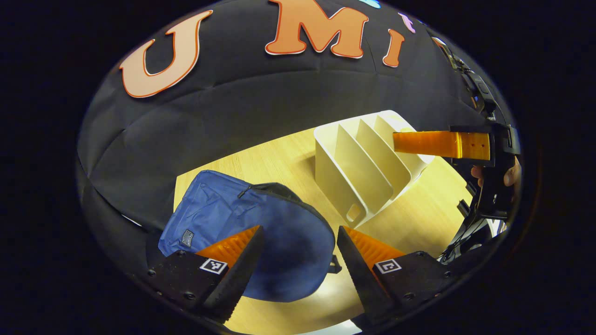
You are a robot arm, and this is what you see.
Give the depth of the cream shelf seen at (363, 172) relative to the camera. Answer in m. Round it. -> The depth of the cream shelf seen at (363, 172) is 0.36 m.
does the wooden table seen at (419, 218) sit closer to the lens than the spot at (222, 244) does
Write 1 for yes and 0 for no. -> 0
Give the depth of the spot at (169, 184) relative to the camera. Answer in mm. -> The spot at (169, 184) appears at a camera distance of 472 mm.
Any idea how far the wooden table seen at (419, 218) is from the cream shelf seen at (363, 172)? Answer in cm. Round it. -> The real-world distance between the wooden table seen at (419, 218) and the cream shelf seen at (363, 172) is approximately 29 cm.
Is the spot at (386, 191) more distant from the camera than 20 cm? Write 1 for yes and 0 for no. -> 1
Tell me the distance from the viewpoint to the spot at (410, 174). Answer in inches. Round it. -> The range from the camera to the spot at (410, 174) is 11 in.
